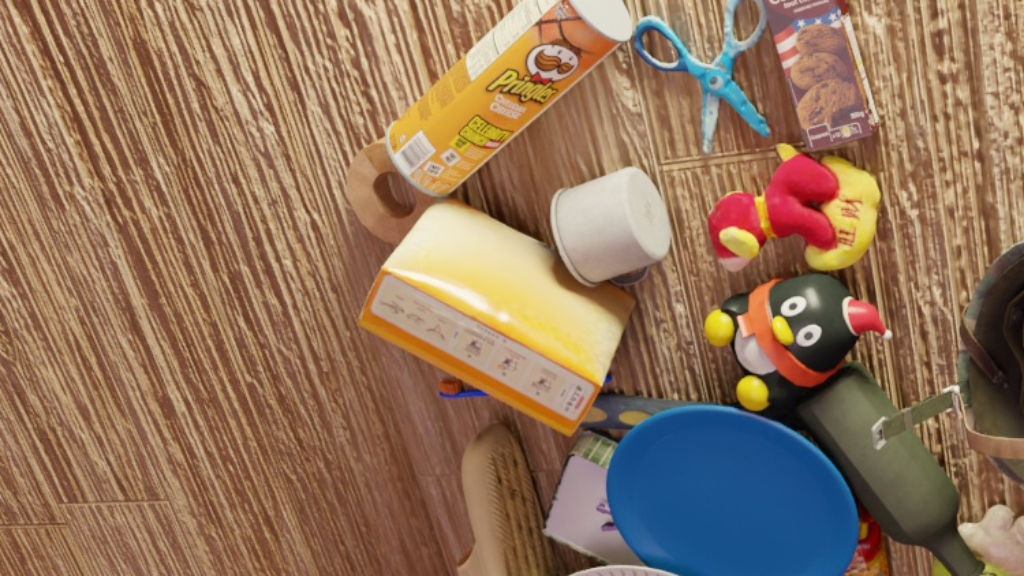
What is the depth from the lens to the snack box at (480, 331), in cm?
103.9
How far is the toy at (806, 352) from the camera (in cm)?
100.5
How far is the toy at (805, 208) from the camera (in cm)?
98.3
